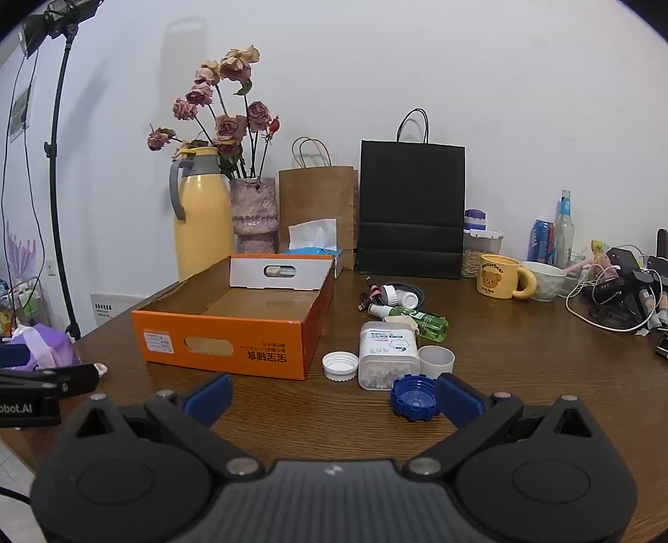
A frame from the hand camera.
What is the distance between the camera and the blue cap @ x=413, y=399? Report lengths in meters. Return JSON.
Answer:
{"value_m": 0.279}
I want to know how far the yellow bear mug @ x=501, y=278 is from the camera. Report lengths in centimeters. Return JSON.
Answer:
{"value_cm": 58.4}
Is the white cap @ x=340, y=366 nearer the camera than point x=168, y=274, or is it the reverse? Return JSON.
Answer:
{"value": "white cap @ x=340, y=366"}
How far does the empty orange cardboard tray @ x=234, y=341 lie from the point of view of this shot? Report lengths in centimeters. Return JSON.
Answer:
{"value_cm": 32.4}
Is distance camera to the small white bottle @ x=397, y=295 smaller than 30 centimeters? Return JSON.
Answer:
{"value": false}
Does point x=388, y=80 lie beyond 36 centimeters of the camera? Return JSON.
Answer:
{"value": true}
